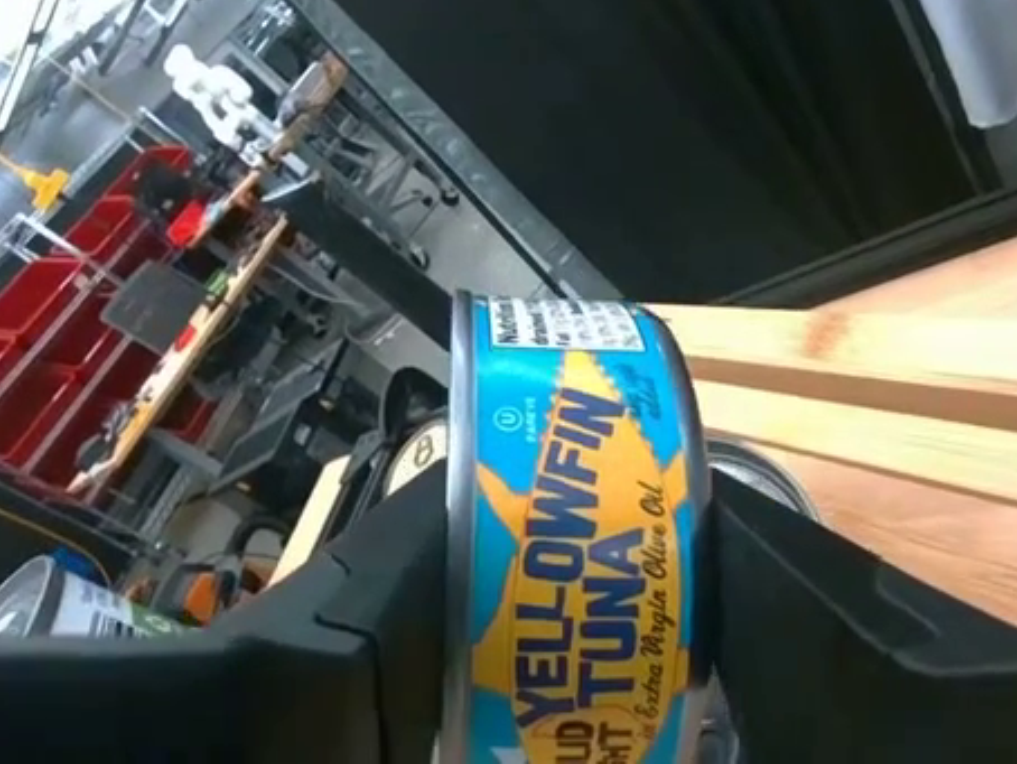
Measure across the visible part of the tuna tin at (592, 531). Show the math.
Real size ~ 3.0 cm
Opposite edges: (448, 526), (701, 536)
Apparent size = sqrt((701 - 448)**2 + (536 - 526)**2) = 253 px
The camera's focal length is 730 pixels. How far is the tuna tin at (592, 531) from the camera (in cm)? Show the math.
Distance from the camera = focal length * real size / apparent size = 730 * 3.0 / 253 = 8.7 cm
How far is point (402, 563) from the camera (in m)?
0.071
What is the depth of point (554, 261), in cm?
157.9
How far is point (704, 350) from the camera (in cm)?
23.4
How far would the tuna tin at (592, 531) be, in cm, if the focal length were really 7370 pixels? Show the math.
Distance from the camera = focal length * real size / apparent size = 7370 * 3.0 / 253 = 87.4 cm
